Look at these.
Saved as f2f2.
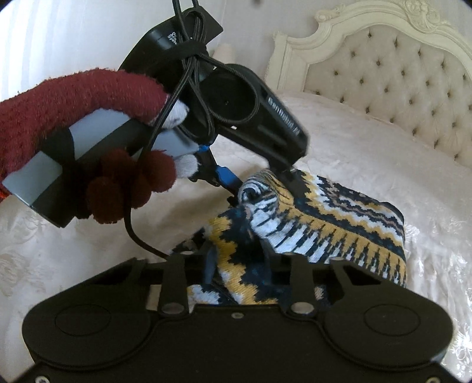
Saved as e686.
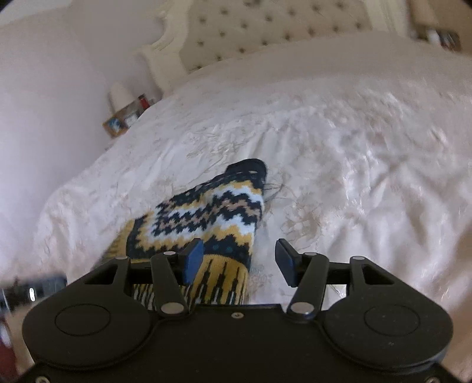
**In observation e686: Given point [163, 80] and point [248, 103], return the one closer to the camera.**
point [248, 103]

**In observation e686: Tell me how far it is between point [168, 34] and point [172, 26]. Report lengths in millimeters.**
64 mm

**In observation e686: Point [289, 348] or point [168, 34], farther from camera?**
point [168, 34]

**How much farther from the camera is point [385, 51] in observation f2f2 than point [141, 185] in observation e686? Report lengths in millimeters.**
284 mm

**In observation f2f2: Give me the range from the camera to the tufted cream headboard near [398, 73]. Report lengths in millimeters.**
771 mm

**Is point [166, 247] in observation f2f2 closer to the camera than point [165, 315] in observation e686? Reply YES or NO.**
NO

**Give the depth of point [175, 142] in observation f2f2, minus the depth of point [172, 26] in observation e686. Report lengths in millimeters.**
-905 mm

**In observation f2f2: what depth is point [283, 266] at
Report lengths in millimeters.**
93 mm

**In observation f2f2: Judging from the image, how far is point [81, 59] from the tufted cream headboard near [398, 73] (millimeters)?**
1600 mm

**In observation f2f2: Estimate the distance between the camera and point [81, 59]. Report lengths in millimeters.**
711 mm

